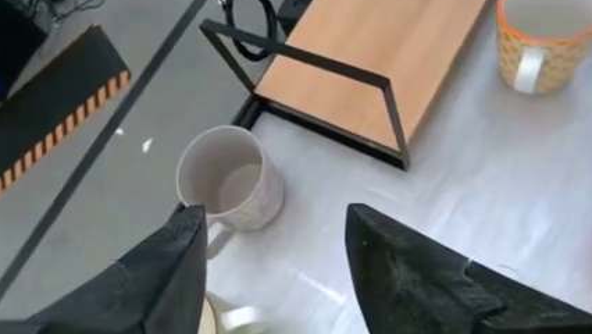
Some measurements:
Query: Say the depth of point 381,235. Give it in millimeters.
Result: roughly 89 millimeters
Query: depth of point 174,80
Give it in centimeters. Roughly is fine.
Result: roughly 182 centimeters
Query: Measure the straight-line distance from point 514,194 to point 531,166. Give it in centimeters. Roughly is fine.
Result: roughly 3 centimeters
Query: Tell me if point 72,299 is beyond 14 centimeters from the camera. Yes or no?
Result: no
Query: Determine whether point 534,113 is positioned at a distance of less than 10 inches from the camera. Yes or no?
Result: no
